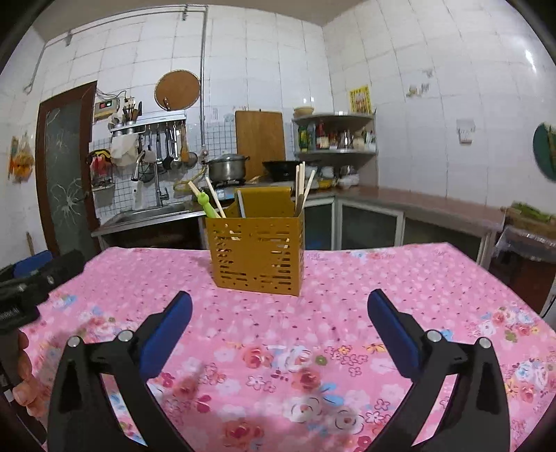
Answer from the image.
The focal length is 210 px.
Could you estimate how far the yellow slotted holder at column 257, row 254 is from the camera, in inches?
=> It's roughly 13 inches from the lens.
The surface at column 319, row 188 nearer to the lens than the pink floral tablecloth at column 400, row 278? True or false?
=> false
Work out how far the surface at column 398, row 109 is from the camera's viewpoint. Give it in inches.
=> That's 53 inches.
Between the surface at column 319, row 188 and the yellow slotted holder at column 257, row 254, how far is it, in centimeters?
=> About 131 centimeters.
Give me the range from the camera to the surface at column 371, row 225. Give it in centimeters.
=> 122 centimeters or so.
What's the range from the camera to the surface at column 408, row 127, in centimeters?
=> That's 131 centimeters.
